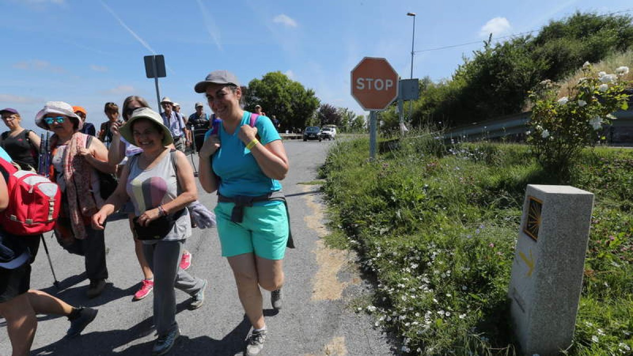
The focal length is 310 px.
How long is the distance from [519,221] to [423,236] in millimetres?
1107

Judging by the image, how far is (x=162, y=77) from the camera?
25.5 feet

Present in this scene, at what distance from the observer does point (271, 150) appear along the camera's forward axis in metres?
2.13

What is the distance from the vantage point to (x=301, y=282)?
333 centimetres

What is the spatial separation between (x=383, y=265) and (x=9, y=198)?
2.99m

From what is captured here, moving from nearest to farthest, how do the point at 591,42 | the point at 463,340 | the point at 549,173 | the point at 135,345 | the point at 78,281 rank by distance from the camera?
the point at 463,340 < the point at 135,345 < the point at 78,281 < the point at 549,173 < the point at 591,42

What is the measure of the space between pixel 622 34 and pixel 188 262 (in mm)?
23635

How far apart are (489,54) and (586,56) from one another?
409cm

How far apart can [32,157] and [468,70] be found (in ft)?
67.3

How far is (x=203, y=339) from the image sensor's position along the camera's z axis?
2.51 metres

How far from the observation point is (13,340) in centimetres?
211

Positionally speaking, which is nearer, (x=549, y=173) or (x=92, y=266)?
(x=92, y=266)

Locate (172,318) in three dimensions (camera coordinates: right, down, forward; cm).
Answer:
(-110, 107, 240)

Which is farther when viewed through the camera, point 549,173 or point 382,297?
point 549,173

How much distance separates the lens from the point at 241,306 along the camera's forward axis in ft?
9.71

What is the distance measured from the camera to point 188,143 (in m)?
8.64

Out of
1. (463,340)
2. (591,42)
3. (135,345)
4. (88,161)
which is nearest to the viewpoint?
(463,340)

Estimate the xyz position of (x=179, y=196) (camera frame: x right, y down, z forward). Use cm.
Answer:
(-102, 14, 235)

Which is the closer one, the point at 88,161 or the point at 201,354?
the point at 201,354

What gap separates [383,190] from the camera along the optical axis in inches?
192

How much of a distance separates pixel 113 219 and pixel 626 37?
945 inches

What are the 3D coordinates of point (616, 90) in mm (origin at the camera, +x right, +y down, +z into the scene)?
(3685, -1076, 3865)

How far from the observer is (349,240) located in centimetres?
414
